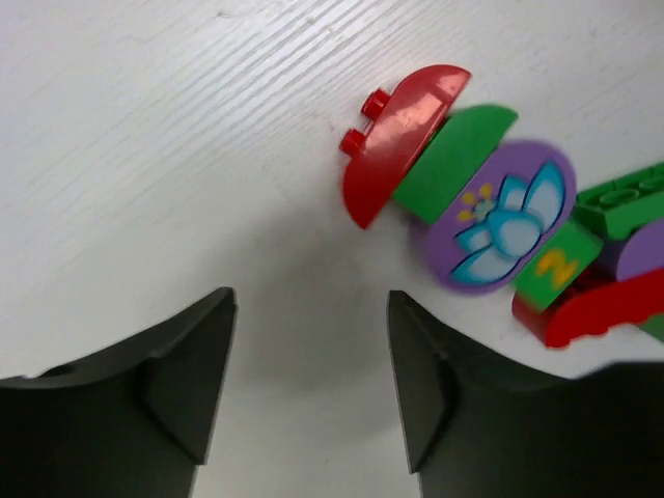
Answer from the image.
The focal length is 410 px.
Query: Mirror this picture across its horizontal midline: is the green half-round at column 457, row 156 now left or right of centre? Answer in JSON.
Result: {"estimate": "right"}
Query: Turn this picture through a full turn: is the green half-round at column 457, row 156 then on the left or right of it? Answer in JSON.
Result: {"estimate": "right"}
